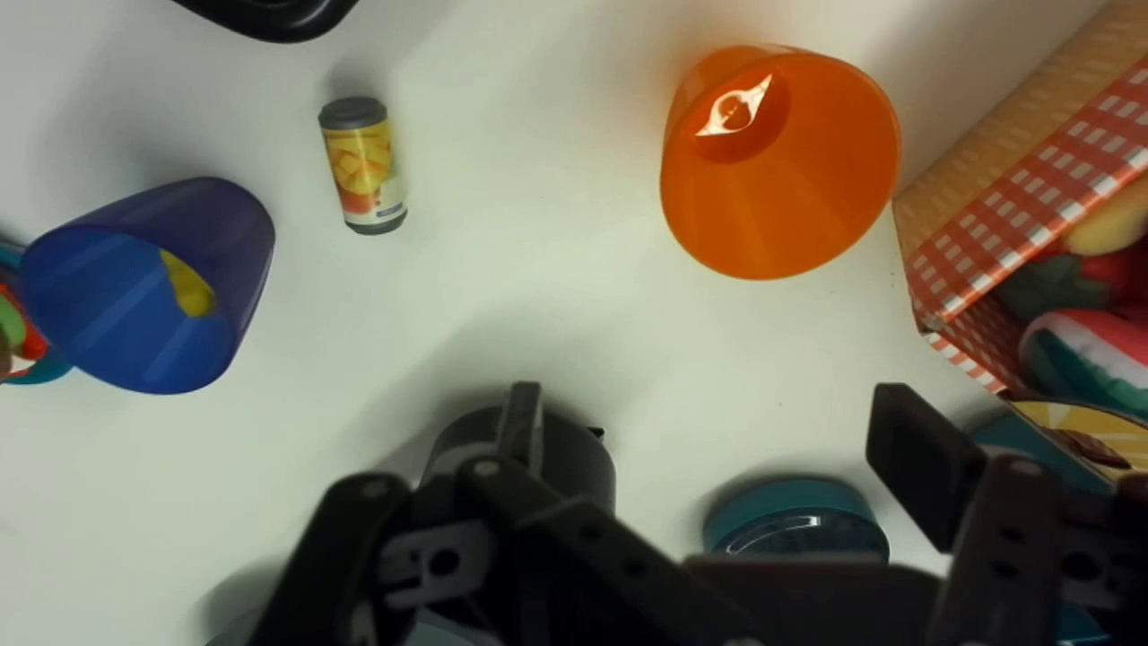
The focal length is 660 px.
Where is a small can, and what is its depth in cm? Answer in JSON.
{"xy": [352, 117], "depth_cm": 26.1}
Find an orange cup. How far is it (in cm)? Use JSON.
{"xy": [783, 133], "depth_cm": 27.3}
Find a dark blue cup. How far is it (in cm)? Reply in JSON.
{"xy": [105, 312], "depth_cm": 27.3}
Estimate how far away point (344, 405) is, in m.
0.379
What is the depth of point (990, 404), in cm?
37.9
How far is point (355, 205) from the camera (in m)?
0.279
